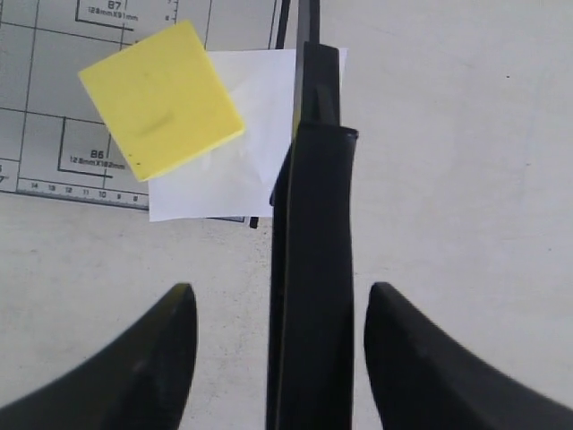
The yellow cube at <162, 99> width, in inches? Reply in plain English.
The breadth of the yellow cube at <162, 99> is about 2.4 inches.
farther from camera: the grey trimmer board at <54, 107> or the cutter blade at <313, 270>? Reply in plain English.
Comparing how far the grey trimmer board at <54, 107> and the cutter blade at <313, 270> are from the camera, the farther is the grey trimmer board.
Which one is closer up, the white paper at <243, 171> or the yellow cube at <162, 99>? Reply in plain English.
Between the white paper at <243, 171> and the yellow cube at <162, 99>, the one more in the foreground is the yellow cube.
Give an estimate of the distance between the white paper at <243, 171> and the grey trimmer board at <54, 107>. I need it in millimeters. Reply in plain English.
From the white paper at <243, 171> to the grey trimmer board at <54, 107> it is 121 millimeters.
